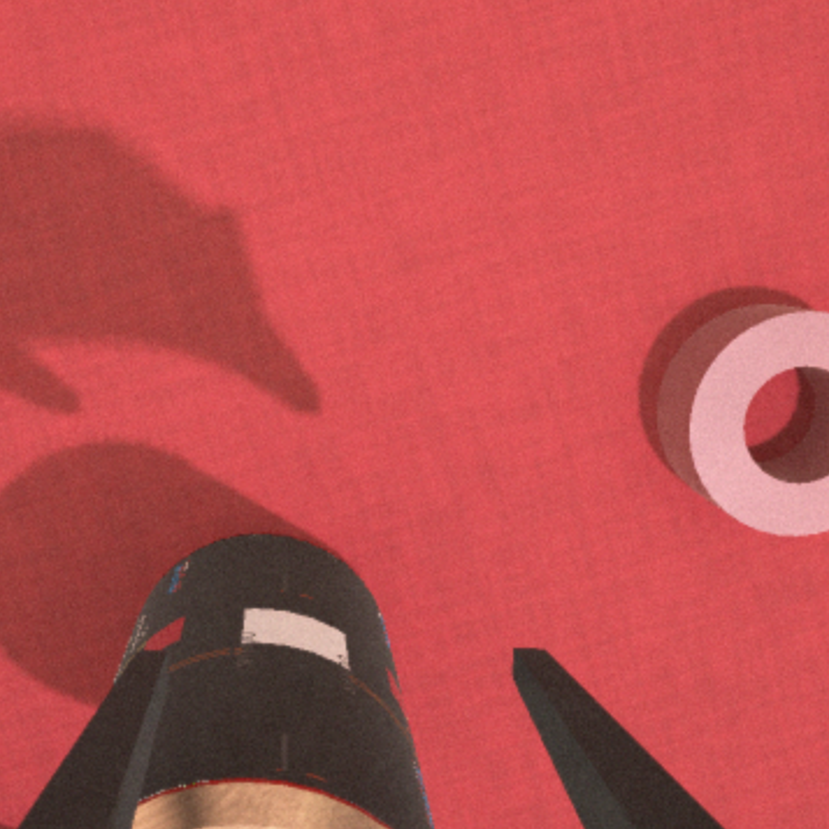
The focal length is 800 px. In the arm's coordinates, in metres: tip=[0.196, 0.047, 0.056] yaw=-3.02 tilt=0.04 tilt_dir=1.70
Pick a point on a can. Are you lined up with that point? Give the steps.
Can: pixel (275, 716)
Where the gripper would land: (319, 485)
Offset right in the picture: about -0.012 m
Offset up in the picture: about -0.013 m
Picture right, in the arm's axes = (cos(yaw), sin(yaw)) = (cos(-3.02), sin(-3.02)) = (-0.993, -0.121)
Picture up, in the arm's axes = (-sin(yaw), cos(yaw)) = (0.121, -0.993)
Move = offset right * picture right + offset up * picture up = -0.012 * (-0.993, -0.121) + (-0.013) * (0.121, -0.993) = (0.010, 0.014) m
Target = tip + move = (0.196, 0.047) + (0.010, 0.014) = (0.206, 0.061) m
Length of the move = sqrt(0.010^2 + 0.014^2) = 0.017 m
Lined up (within 0.02 m)? 0.017 < 0.02, so yes
